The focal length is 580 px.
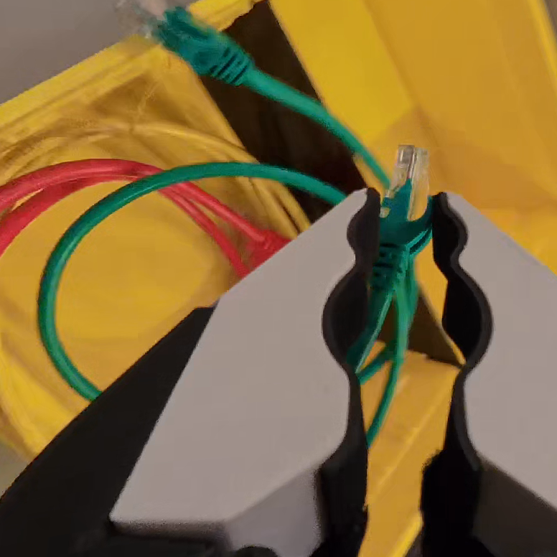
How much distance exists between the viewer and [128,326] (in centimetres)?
27.6

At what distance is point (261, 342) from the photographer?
0.092m

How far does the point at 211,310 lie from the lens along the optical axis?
9.9 centimetres

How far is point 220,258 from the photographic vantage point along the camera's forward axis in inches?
11.73

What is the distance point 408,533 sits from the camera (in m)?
0.241

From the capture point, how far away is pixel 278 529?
69 millimetres

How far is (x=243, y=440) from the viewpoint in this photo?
76mm

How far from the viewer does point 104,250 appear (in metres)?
0.268
